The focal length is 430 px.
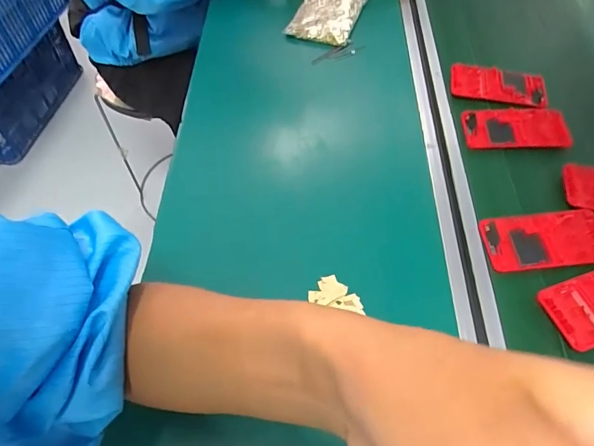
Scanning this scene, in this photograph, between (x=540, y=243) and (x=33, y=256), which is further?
(x=540, y=243)

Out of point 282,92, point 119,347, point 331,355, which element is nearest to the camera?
point 331,355

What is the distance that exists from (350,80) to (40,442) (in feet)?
2.107

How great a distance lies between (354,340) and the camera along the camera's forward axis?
15.9 cm

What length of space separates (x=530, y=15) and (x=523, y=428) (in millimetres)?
1431

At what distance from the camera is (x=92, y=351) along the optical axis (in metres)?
0.253

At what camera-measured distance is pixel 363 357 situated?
15.2 cm

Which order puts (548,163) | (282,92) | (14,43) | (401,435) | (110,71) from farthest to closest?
(14,43), (110,71), (282,92), (548,163), (401,435)

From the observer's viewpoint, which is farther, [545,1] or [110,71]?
[545,1]

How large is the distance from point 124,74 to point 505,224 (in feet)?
2.646

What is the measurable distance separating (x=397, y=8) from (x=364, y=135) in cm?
22.5

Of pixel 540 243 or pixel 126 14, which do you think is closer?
pixel 540 243

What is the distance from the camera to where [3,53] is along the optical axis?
1338 mm

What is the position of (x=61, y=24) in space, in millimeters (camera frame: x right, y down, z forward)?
(-820, -691, 1590)

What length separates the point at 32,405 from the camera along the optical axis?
0.264m

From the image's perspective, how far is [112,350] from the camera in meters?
0.260

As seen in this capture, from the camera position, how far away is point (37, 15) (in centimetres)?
142.6

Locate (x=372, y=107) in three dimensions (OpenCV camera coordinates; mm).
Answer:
(139, -209, 795)

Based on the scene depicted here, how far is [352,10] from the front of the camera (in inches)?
26.65

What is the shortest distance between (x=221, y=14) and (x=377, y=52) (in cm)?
24.8

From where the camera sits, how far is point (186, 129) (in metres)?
0.851

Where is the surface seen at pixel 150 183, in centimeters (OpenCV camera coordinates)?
(-55.6, -14.8, 169.8)

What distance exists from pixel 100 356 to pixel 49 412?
56mm
